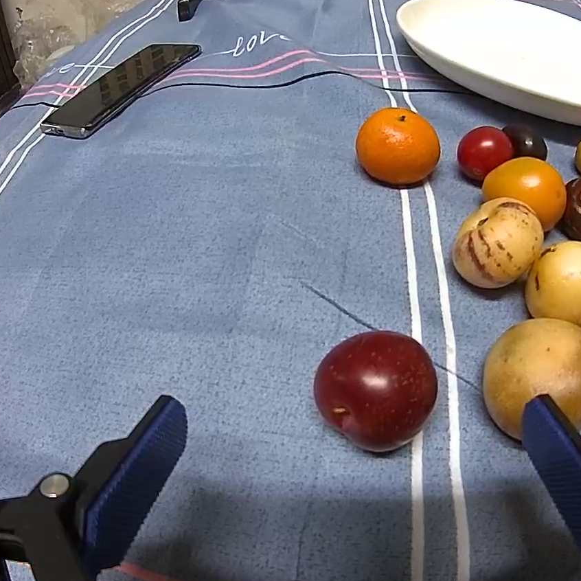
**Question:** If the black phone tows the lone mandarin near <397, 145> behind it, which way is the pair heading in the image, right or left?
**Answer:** left

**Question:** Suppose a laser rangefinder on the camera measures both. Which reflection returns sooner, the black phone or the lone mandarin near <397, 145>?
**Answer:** the lone mandarin

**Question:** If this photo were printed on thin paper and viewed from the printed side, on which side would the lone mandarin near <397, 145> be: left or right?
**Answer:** right

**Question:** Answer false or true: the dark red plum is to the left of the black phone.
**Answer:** false

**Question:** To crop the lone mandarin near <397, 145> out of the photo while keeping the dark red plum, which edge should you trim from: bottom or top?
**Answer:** top

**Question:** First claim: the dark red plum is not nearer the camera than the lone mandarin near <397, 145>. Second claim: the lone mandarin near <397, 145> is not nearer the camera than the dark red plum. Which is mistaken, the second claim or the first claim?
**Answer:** the first claim

